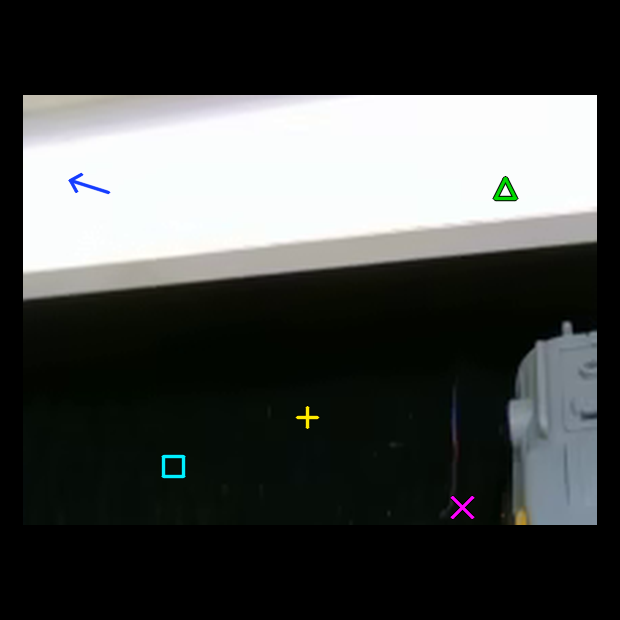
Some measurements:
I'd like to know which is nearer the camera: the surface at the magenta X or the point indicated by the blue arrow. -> surface at the magenta X
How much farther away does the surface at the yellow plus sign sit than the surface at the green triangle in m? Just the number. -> 0.071
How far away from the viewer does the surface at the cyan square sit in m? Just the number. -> 0.374
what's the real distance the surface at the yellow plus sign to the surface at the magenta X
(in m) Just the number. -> 0.091
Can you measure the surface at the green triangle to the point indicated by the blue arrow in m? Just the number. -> 0.218
